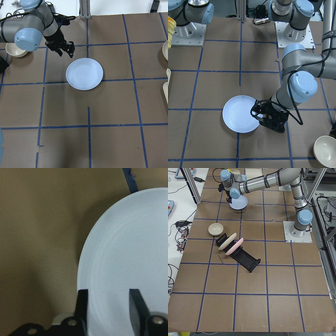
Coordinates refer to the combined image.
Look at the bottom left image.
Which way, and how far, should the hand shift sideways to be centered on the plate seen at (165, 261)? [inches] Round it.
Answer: right by 3 in
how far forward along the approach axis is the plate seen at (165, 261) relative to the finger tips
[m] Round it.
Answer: about 0.11 m
